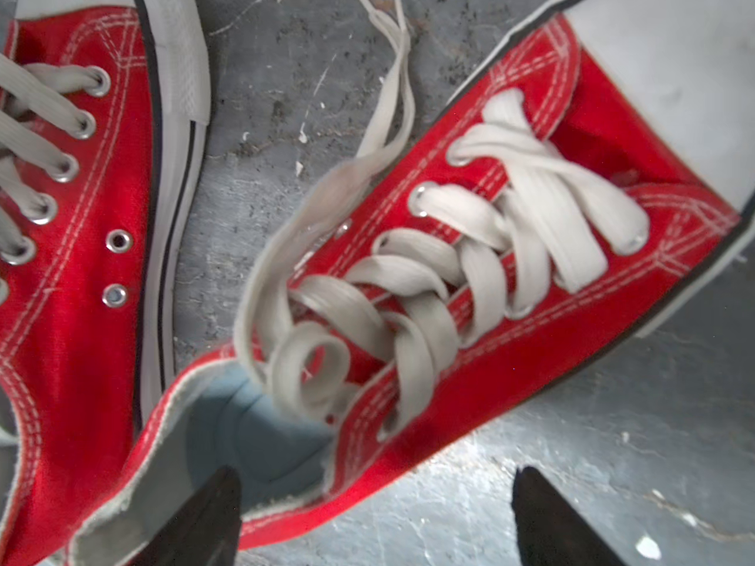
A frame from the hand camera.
Query: Up or down relative to the camera picture to get the arm pointing at the shoe at pixel (432, 283)?
Result: Up.
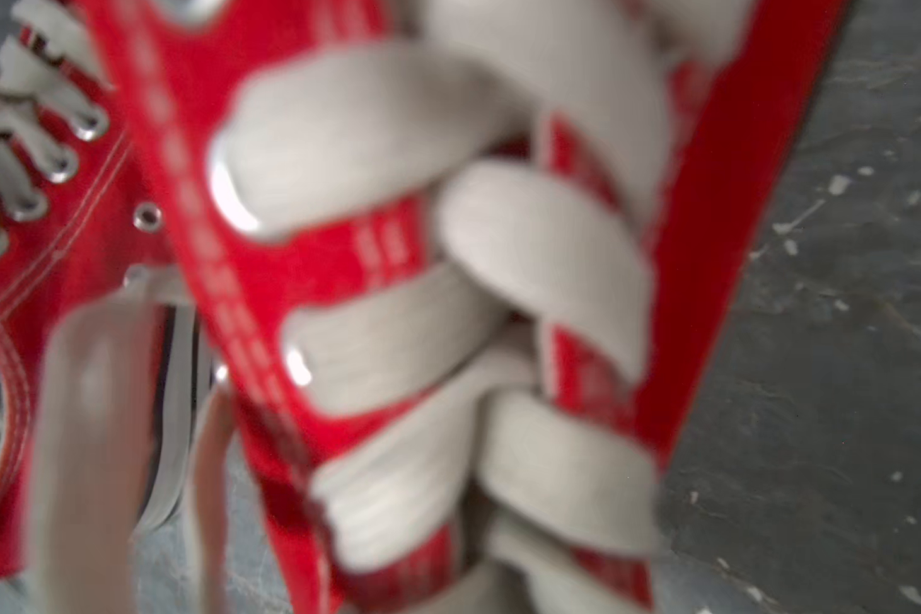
Query: Up or down relative to the camera picture to get the arm pointing at the shoe at pixel (40, 236)?
Result: Up.
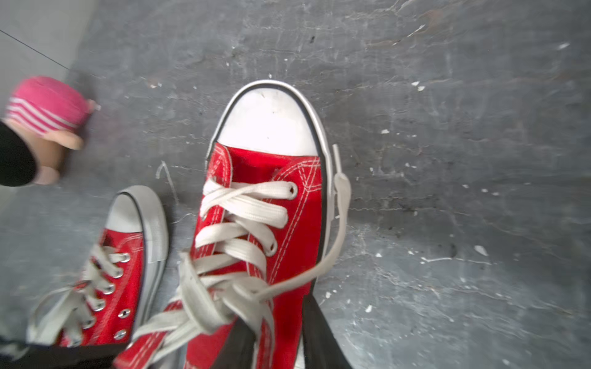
Query: Up or down relative to the camera picture to get the arm pointing at the shoe at pixel (99, 310)?
Result: Down.
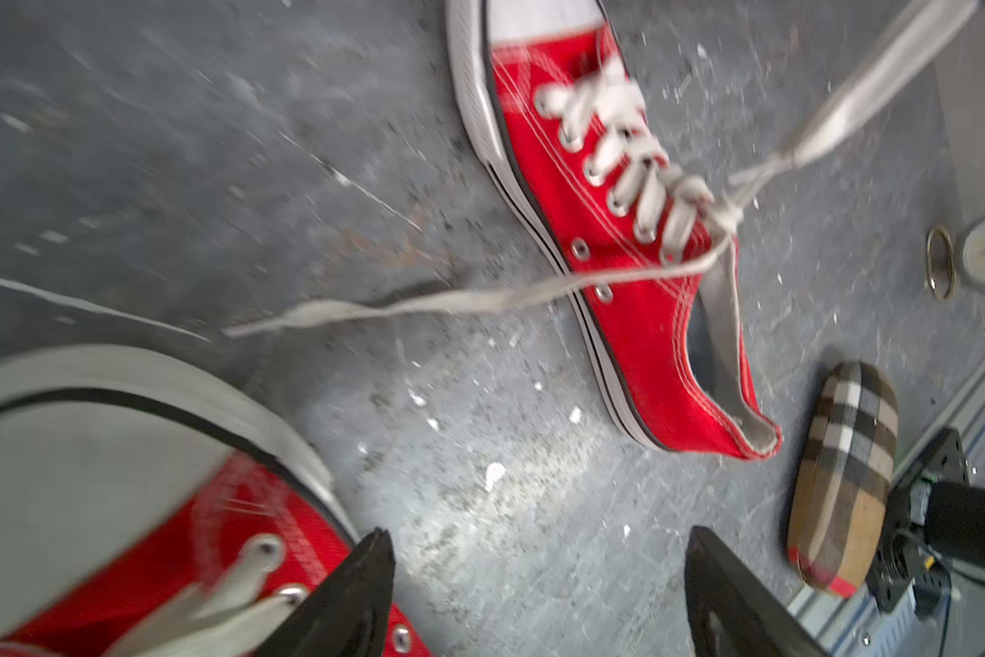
Query: Up or down relative to the camera picture to get the arm pointing at the white shoelace at pixel (210, 626)?
Result: Down.
